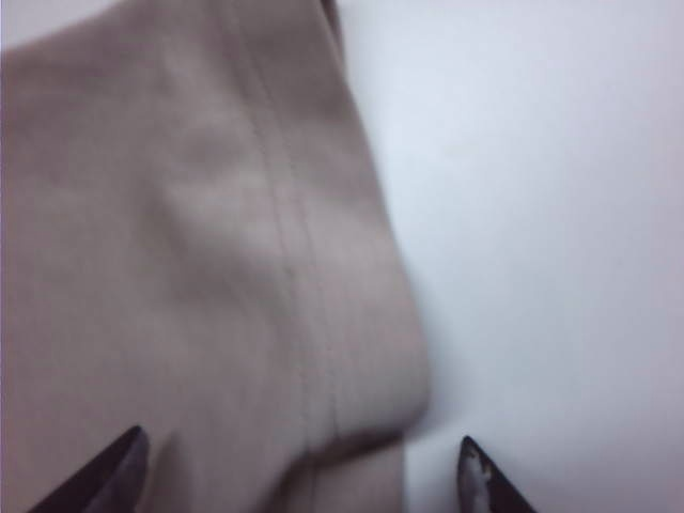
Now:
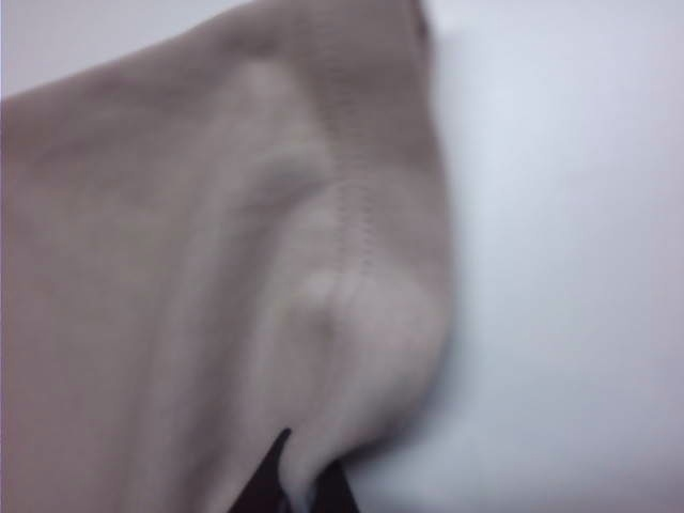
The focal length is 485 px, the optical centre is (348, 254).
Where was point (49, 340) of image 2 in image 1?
out of view
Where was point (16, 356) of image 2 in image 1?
out of view
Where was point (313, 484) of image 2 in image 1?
on the gripper
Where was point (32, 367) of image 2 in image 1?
out of view
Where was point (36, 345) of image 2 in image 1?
out of view
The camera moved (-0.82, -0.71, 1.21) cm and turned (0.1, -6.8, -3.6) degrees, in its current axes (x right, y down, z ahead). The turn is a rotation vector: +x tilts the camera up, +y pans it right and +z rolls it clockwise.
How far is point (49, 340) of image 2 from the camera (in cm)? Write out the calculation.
In image 1: out of view, so can't triangulate
Estimated depth ≈ 13.0 cm
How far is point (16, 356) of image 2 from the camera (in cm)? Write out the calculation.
In image 1: out of view, so can't triangulate
Estimated depth ≈ 13.4 cm
